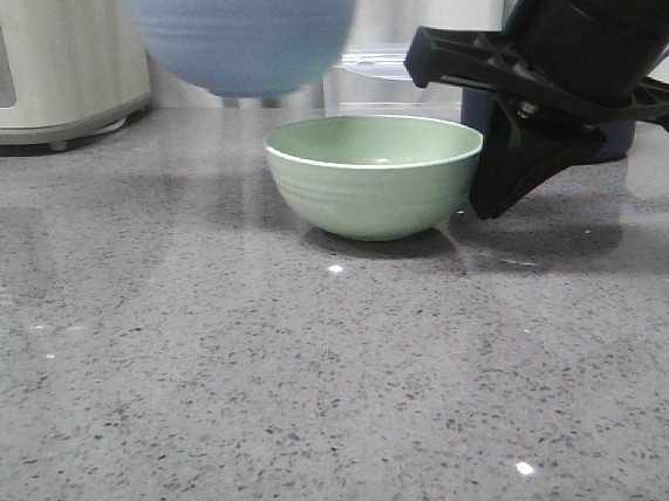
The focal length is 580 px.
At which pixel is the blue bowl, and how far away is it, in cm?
(233, 42), 29.4 cm
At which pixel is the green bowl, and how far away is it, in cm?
(366, 177), 29.1 cm
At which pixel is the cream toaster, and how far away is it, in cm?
(74, 63), 51.7 cm
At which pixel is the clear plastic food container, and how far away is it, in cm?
(366, 83), 75.0 cm
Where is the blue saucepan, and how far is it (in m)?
(477, 111), 0.517 m
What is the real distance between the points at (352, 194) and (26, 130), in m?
0.365
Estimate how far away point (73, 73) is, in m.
0.517
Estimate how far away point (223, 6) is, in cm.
28.2
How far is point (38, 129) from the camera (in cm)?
50.3
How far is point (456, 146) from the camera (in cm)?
38.2
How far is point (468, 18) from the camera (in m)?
0.721
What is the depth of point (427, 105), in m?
0.780
